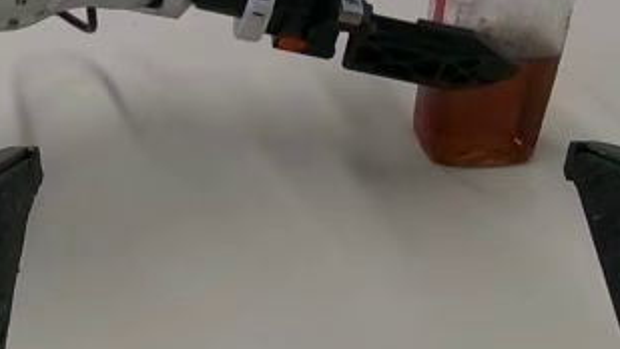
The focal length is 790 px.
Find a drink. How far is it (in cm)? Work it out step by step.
Pixel: (484, 125)
Edge pixels: (415, 127), (544, 108)
Span in the image = √((544 − 415)² + (127 − 108)²) = 130 px
Actual span ≈ 5.8 cm
Depth = focal length × actual span ÷ span in the image = 790 × 5.8 ÷ 130 = 35.2 cm
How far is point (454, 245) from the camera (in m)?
0.322
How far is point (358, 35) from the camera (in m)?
0.316
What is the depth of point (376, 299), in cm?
29.8
